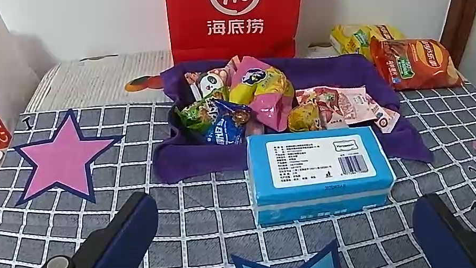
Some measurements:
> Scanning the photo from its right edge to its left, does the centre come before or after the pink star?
before
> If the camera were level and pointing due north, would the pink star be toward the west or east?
west
